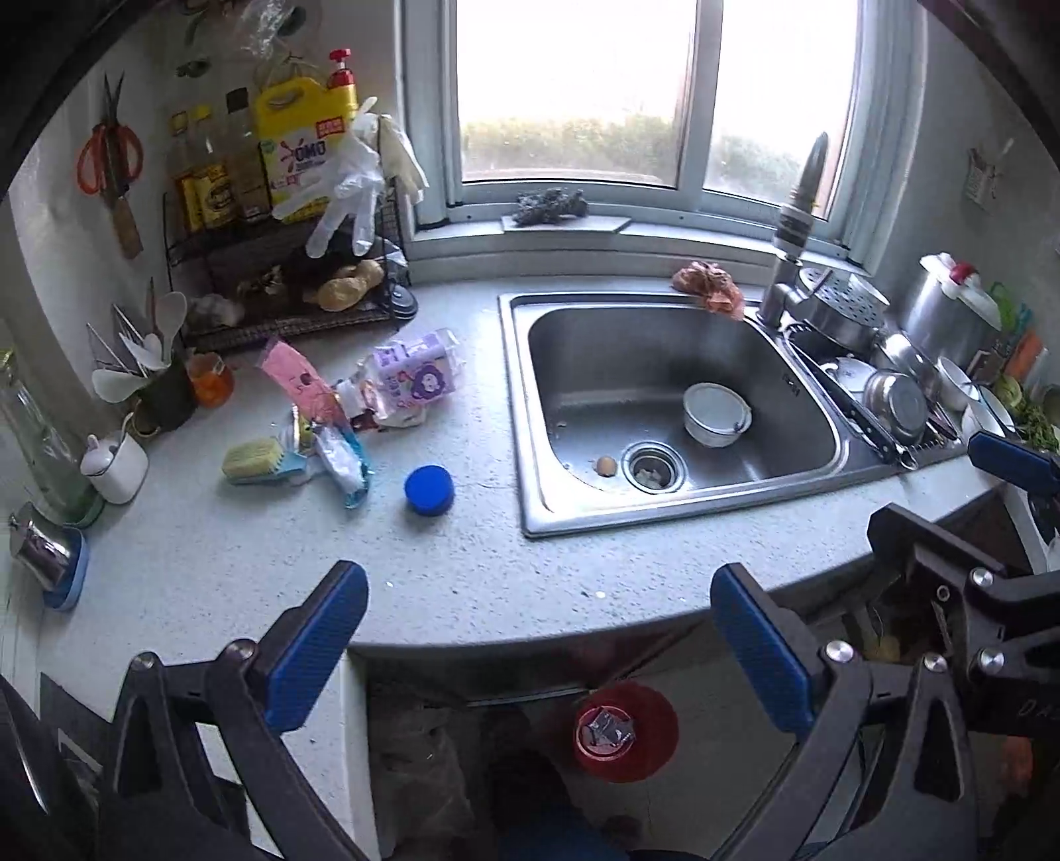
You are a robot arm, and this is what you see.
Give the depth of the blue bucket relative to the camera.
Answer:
Can't see any blue bucket.
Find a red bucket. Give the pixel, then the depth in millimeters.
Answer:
627,732, 758 mm
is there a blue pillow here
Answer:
No.
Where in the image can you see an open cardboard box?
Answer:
Not found.
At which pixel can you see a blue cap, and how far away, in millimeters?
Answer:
429,489, 331 mm
